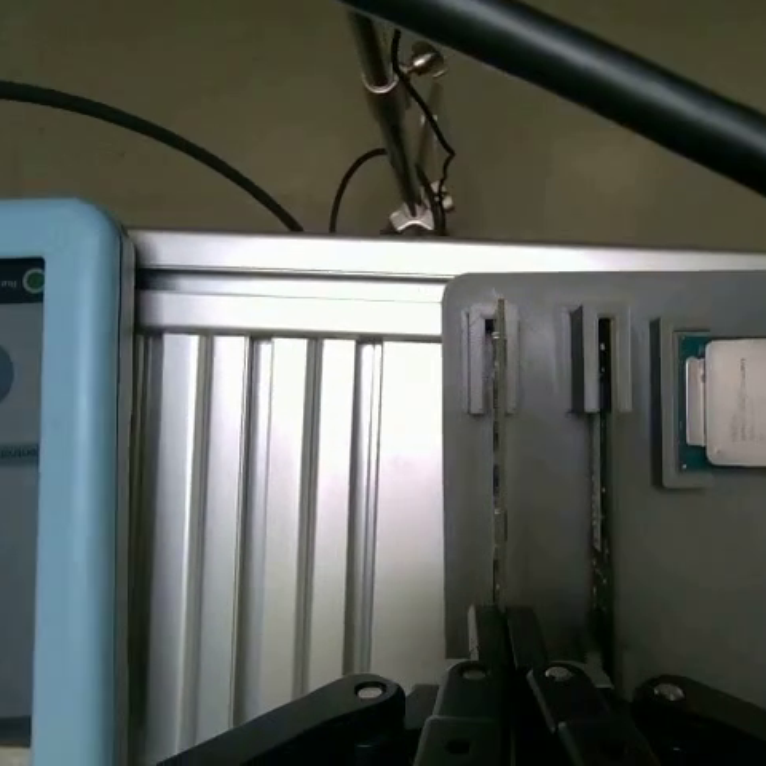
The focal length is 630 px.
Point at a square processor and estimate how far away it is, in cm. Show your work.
Position in the image: (760, 394)
Endpoints: (757, 339), (758, 467)
Apparent size = √((758 − 757)² + (467 − 339)²) = 128 px
Physical size ≈ 4.2 cm
Depth = focal length × physical size / apparent size = 630 × 4.2 / 128 = 20.7 cm
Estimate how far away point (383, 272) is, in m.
0.230
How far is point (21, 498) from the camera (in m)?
0.193
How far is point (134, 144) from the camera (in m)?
1.110
